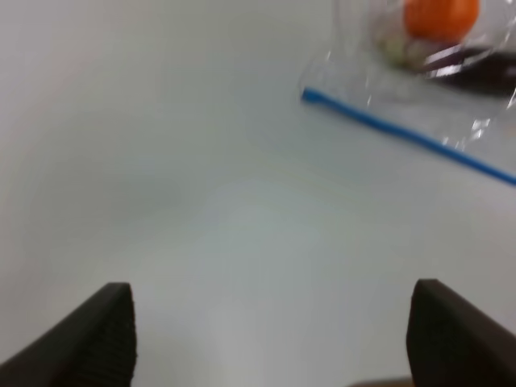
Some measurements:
Seen from the wrist camera, the zipper strip at x=403, y=132 is offset from the fingertips by 5.0 in to the right.
From the viewpoint of this photo, the zipper strip at x=403, y=132 is 17.6 in away.
